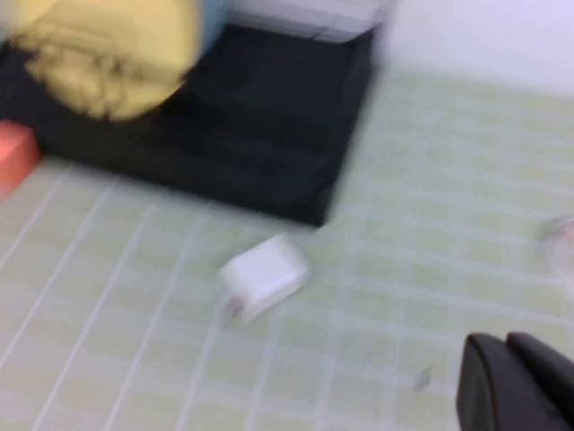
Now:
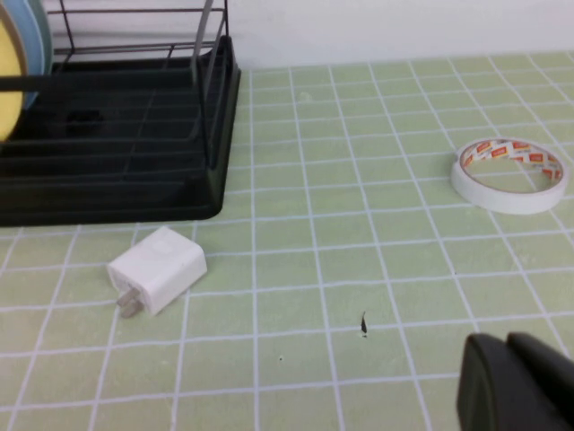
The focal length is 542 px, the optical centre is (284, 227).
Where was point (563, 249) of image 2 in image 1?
out of view
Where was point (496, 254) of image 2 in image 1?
[566, 343]
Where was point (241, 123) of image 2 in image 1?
[363, 130]
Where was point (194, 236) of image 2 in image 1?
[298, 244]
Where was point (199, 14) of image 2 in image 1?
[351, 4]
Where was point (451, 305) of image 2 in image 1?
hidden
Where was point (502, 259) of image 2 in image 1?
[570, 350]
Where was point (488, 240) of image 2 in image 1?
[564, 326]
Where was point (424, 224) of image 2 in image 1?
[509, 291]
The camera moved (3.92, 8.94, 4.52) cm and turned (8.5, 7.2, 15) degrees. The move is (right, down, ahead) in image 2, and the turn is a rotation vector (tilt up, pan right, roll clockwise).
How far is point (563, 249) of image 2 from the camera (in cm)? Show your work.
Same point in image 1: out of view, so can't triangulate
Depth by eye: about 43.9 cm
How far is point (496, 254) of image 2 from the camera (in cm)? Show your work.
Same point in image 1: (566, 343)
Lens distortion: small
With the camera's turn undone = (566, 343) rotated by (-8.5, -7.2, -15) degrees = (522, 352)
Parallax in y = 352 - 254 = 98 px
Pixels from centre = 352 - 227 = 125 px
Depth = (focal length * move down - pixels from centre * move ahead) / parallax = (542 * 8.94 - 125 * 4.52) / 98 = (4845.48 - 565) / 98 = 4280.48 / 98 = 43.7 cm
